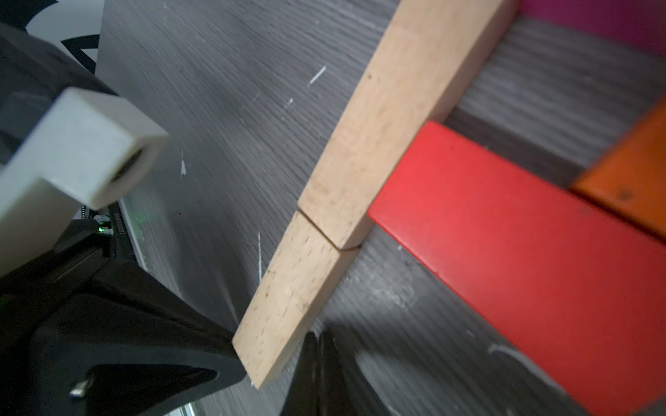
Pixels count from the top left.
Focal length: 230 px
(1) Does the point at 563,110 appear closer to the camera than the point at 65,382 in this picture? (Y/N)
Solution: Y.
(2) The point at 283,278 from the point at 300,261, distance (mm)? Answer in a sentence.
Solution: A string stretched from the point at 283,278 to the point at 300,261 would measure 12 millimetres.
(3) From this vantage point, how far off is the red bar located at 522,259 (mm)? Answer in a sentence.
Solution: The red bar located at 522,259 has a depth from the camera of 48 millimetres.
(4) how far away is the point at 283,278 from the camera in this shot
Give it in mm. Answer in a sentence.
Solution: The camera depth at the point at 283,278 is 92 millimetres.
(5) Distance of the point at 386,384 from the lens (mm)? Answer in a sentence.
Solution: The point at 386,384 appears at a camera distance of 80 millimetres.
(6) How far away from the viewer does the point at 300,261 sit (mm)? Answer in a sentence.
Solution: The z-distance from the camera to the point at 300,261 is 86 millimetres.
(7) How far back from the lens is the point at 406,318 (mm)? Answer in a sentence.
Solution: The distance between the camera and the point at 406,318 comes out to 76 millimetres.
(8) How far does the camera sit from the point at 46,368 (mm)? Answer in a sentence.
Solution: The point at 46,368 is at a depth of 78 millimetres.
